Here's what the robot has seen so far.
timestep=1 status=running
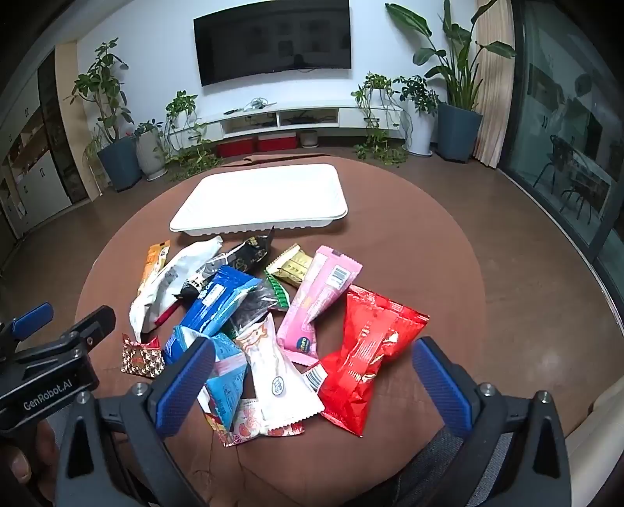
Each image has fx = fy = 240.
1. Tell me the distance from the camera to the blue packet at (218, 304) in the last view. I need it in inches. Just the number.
8
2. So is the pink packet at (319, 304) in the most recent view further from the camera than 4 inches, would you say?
yep
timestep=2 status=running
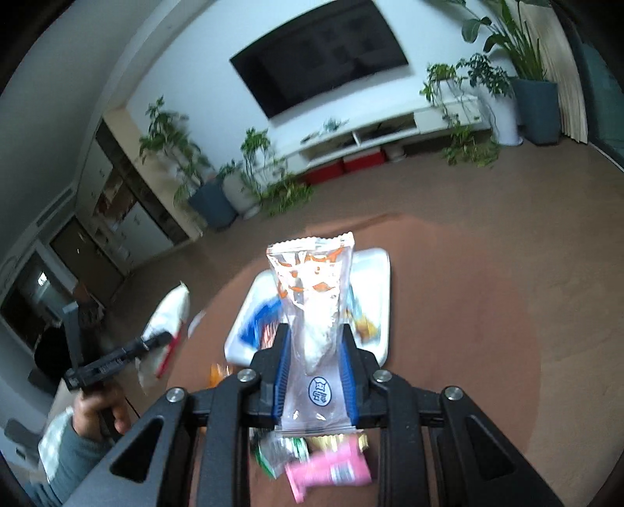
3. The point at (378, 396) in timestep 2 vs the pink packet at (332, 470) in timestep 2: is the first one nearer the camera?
yep
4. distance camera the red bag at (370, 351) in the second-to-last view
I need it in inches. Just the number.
6
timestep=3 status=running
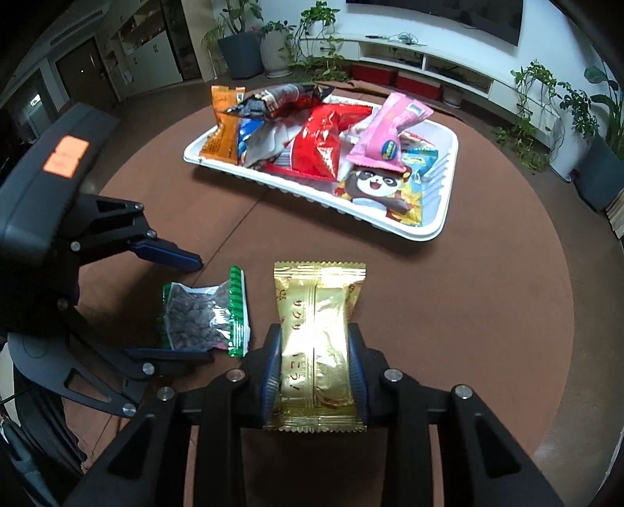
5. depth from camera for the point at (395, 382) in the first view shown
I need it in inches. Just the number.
7
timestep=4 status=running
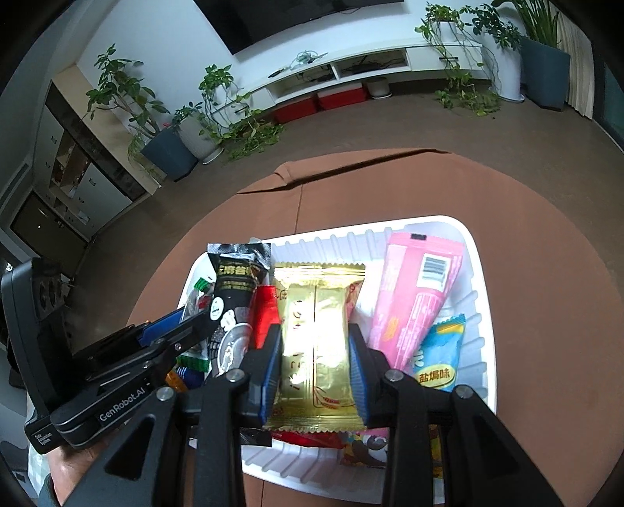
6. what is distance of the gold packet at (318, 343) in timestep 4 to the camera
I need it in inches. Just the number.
4
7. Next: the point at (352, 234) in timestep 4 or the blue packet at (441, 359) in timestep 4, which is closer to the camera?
blue packet at (441, 359) in timestep 4
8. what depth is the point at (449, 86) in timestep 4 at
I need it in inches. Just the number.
40
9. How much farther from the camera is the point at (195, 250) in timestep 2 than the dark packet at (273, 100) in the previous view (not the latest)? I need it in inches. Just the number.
101
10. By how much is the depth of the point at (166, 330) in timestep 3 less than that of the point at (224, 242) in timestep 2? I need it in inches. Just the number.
88
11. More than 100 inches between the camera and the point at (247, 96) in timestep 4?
nope
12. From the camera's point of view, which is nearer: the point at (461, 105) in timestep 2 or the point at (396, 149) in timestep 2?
point at (461, 105) in timestep 2
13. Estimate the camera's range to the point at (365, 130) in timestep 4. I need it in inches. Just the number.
47
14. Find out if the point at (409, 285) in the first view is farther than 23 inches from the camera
nope
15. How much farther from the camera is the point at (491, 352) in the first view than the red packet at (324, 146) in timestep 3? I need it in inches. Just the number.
18
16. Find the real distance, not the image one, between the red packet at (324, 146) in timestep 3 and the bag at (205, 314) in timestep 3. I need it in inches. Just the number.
6
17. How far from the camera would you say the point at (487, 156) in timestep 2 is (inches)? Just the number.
47
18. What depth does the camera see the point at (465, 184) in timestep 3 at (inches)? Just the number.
8
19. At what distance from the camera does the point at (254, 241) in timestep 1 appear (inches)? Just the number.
10
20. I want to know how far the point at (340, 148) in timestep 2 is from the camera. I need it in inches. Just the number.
74
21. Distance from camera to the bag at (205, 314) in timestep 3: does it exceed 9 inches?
nope
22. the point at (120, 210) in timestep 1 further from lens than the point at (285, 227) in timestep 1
yep
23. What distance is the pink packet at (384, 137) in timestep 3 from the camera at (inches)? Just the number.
6
